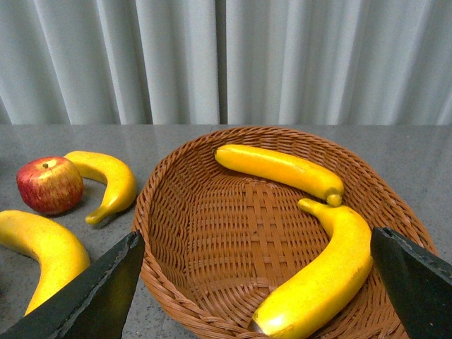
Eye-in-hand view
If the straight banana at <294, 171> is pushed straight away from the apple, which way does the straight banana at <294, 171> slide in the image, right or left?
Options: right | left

right

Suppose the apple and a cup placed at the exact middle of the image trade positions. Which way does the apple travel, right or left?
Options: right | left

right

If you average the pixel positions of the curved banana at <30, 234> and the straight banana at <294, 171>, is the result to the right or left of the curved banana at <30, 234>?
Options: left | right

right

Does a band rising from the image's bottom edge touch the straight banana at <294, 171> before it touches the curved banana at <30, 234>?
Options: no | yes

no

